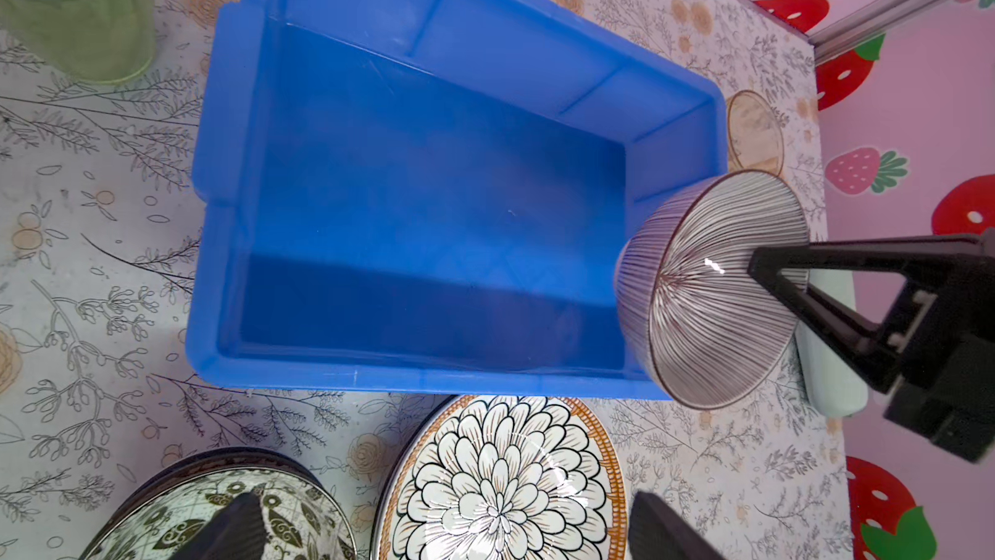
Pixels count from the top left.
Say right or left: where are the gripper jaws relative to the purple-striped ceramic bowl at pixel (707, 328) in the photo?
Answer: Left
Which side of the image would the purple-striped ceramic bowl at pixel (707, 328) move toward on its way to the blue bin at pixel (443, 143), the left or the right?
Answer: Left
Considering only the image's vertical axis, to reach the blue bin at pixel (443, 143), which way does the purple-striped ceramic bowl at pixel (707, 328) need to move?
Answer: Up
